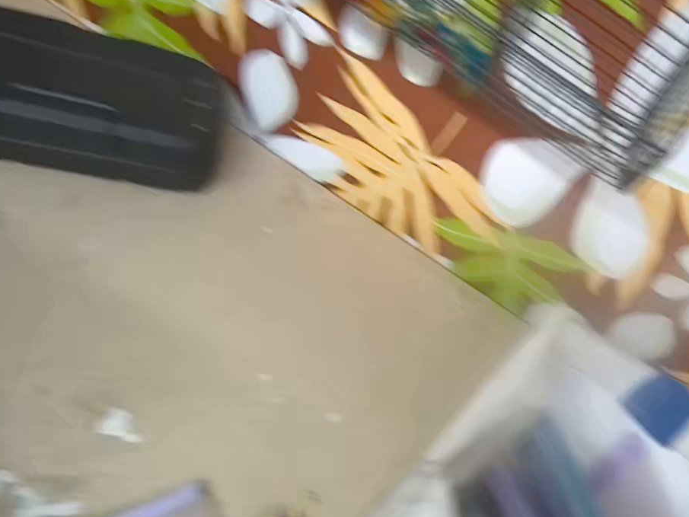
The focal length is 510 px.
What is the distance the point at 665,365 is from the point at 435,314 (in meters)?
0.277

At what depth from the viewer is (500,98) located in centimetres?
47.5

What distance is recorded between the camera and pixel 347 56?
548 millimetres

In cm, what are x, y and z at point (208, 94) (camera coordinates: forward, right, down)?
(58.6, -12.9, -15.5)

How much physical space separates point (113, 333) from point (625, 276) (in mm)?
487

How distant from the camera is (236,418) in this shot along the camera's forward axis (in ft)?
1.487

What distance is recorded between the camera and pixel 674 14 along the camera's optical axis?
0.354 metres

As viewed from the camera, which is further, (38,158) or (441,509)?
(38,158)

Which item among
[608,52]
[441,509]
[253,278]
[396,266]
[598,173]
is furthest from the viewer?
[396,266]

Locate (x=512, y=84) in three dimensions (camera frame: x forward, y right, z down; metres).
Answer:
(0.461, 0.157, -0.149)

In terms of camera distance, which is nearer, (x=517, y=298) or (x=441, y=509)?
(x=441, y=509)

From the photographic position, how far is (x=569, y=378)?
0.298 meters

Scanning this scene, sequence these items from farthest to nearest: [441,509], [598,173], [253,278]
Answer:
[253,278]
[598,173]
[441,509]

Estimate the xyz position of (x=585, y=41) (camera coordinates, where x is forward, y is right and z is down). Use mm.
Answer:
(403, 201, -168)

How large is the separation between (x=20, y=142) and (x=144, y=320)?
18.6 centimetres

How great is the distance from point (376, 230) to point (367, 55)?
0.178 metres

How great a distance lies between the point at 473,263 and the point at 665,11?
1.039 ft

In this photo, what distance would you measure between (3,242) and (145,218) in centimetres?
10.7

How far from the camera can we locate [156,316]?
0.498m

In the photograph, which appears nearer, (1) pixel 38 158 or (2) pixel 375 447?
(2) pixel 375 447

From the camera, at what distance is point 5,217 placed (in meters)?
0.531

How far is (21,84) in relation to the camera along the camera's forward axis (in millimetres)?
532

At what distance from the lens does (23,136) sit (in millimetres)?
535
